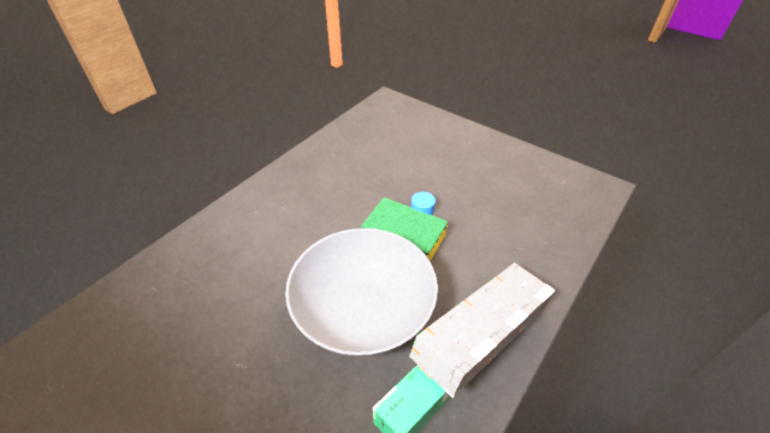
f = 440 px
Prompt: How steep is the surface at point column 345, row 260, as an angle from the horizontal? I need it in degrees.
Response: 49°.

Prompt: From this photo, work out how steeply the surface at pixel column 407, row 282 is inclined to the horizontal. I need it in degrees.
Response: 46°.

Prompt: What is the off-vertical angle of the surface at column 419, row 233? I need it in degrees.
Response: 90°.

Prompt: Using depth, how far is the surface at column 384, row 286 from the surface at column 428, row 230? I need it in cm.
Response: 11 centimetres.

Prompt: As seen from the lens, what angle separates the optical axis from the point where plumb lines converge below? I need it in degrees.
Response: 44°.

